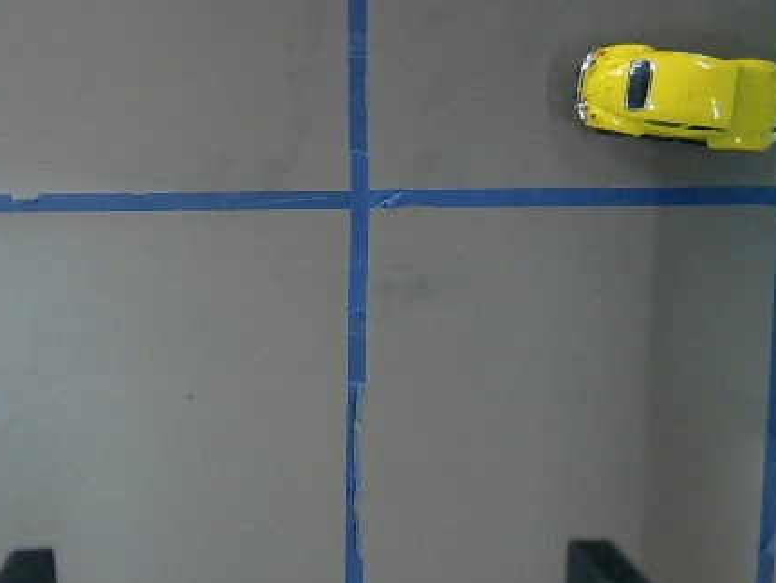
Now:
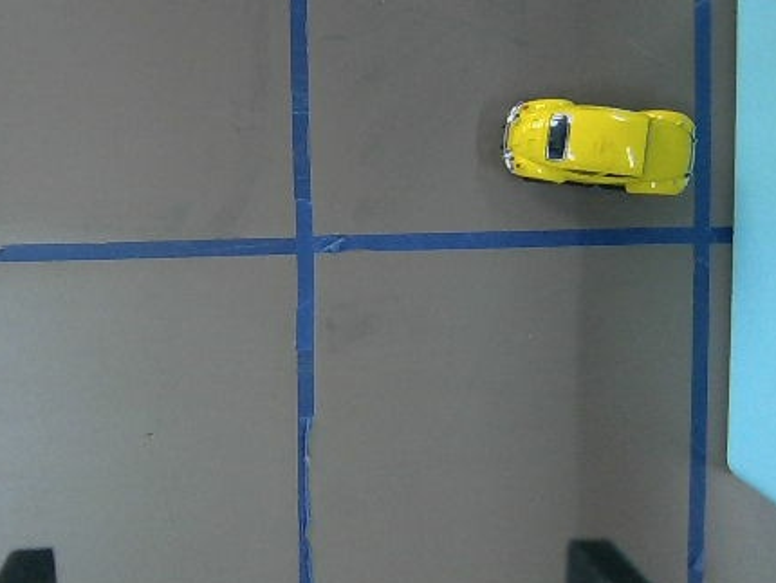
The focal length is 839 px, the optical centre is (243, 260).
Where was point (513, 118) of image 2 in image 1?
[588, 64]
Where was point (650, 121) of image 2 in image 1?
[739, 69]
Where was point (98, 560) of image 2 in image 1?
[134, 527]
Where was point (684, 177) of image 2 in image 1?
[773, 132]
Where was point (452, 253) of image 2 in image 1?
[517, 210]
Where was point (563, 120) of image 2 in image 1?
[645, 66]
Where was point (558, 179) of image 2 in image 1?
[635, 132]
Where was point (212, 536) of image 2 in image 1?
[254, 505]
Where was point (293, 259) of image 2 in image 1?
[346, 214]
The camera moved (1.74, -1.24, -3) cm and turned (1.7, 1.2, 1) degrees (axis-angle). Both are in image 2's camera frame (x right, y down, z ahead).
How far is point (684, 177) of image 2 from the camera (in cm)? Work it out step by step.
Same point in image 1: (773, 132)
Lens distortion: small
Corrected for the turn = (773, 132) rotated by (-1.7, -1.2, -1) degrees = (745, 150)
Shift in x = 745 − 684 = 61 px
Pixels from centre = 745 − 243 = 502 px
Depth = (focal length × move right − pixels from centre × move ahead) ÷ shift = (839 × 1.74 − 502 × (-3)) ÷ 61 = (1459.86 − (-1506)) ÷ 61 = 2965.86 ÷ 61 = 48.6 cm
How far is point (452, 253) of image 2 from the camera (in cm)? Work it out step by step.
Same point in image 1: (517, 210)
Lens distortion: small
Corrected for the turn = (517, 210) rotated by (-1.7, -1.2, -1) degrees = (497, 231)
Shift in x = 497 − 452 = 45 px
Pixels from centre = 497 − 243 = 254 px
Depth = (focal length × move right − pixels from centre × move ahead) ÷ shift = (839 × 1.74 − 254 × (-3)) ÷ 45 = (1459.86 − (-762)) ÷ 45 = 2221.86 ÷ 45 = 49.4 cm
